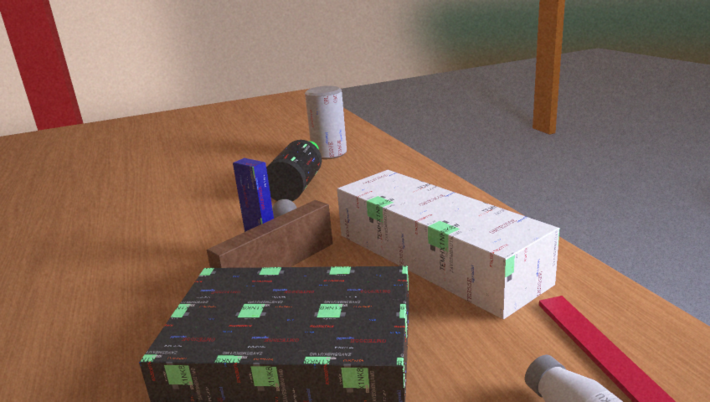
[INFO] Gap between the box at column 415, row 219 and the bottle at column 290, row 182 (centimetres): 12.7
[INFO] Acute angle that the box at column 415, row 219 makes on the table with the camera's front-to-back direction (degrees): 37
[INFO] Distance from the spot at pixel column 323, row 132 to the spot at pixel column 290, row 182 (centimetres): 19.1
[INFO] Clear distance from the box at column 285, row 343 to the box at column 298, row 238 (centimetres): 0.5
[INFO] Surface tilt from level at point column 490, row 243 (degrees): 0
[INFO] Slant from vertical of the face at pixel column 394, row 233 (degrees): 0
